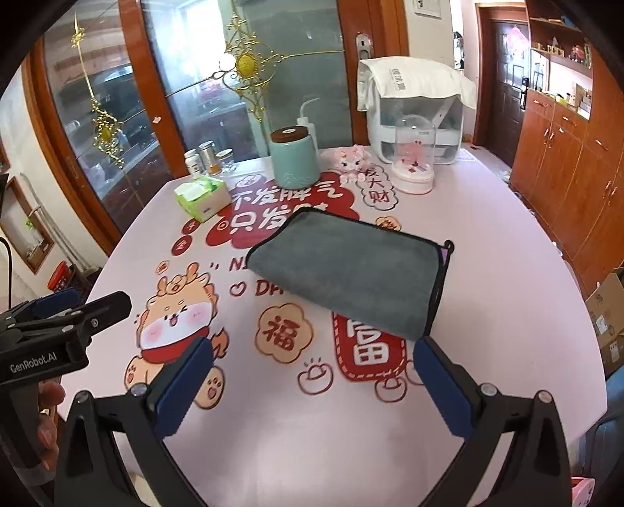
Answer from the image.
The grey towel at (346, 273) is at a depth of 359 mm.
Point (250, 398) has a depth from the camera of 262 mm.
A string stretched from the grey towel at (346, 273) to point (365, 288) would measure 40 mm.
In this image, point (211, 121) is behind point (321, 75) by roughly 97 mm.
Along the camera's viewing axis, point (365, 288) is 334 mm out.
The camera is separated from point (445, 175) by 528 mm.
